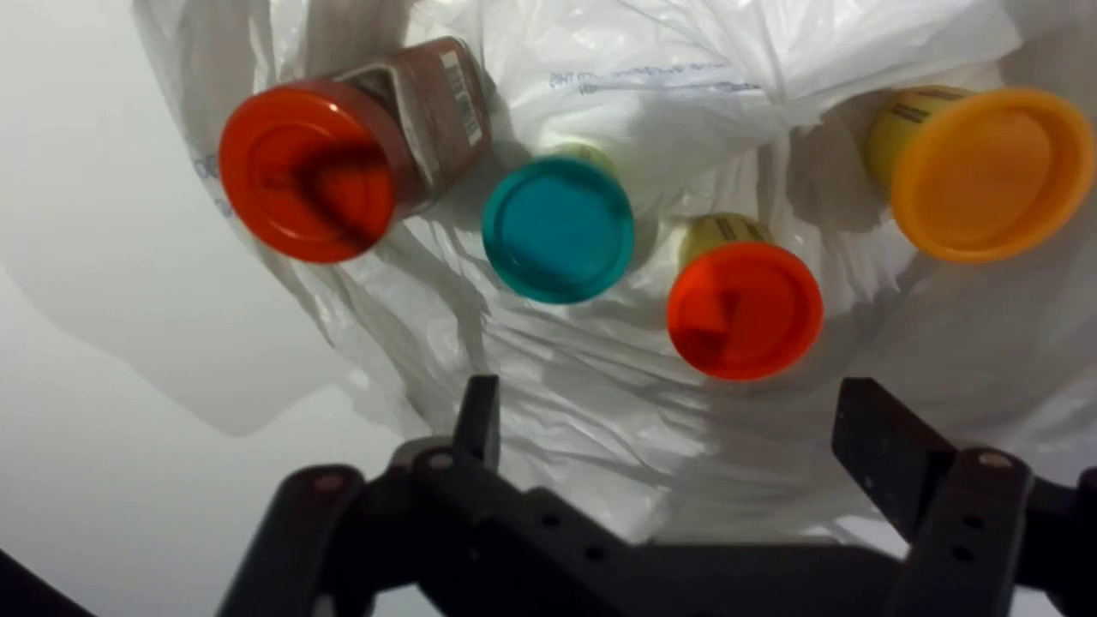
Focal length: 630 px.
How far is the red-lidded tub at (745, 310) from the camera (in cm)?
19.4
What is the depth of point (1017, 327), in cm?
24.3
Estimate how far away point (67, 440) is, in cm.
37.7
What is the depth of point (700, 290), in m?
0.201
